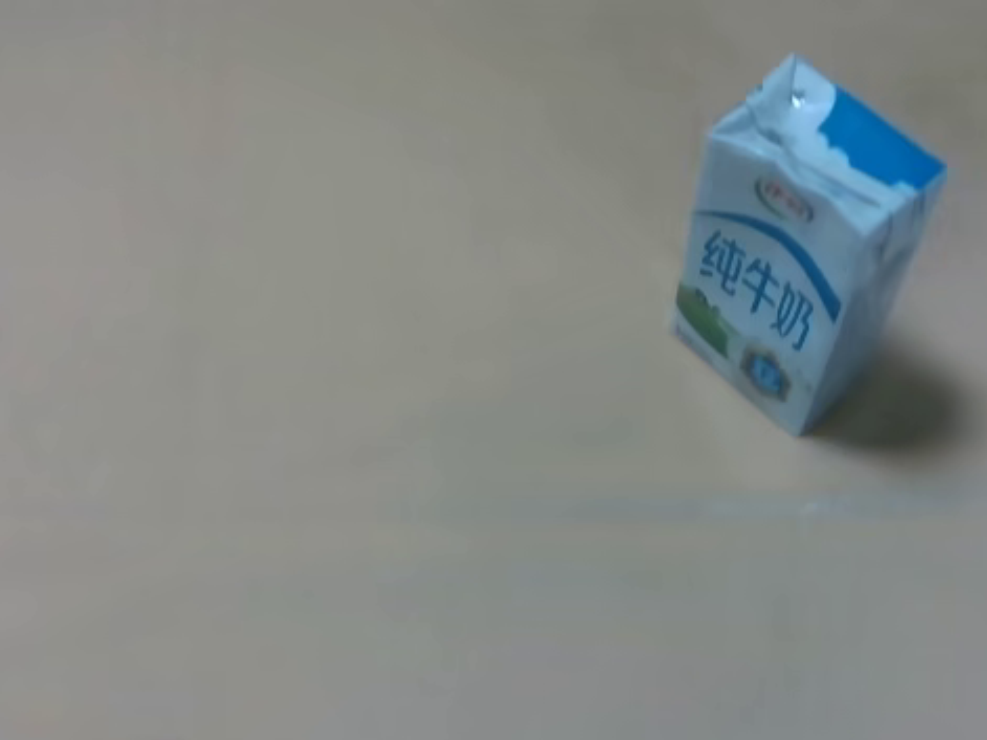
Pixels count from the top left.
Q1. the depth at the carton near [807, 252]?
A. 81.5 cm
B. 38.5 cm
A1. B

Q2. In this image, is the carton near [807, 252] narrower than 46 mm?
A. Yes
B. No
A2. B

